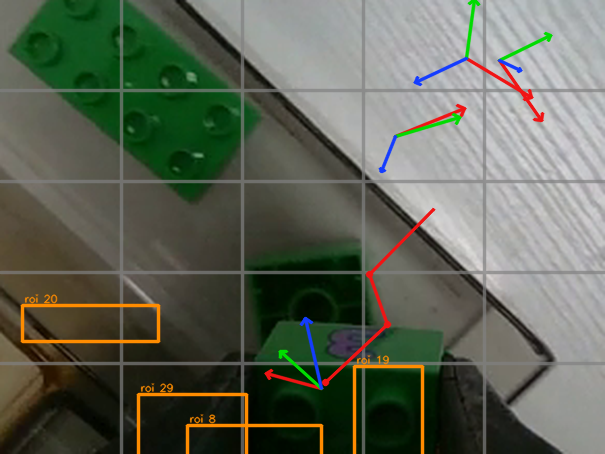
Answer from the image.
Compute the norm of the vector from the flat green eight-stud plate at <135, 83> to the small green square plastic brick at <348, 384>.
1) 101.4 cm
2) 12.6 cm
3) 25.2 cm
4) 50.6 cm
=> 2
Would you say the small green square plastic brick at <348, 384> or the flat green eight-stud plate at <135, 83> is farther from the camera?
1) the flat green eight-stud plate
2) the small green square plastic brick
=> 1
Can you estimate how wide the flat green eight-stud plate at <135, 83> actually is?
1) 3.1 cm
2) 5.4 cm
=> 1
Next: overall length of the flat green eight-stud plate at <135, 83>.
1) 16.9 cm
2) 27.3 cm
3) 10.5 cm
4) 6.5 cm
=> 4
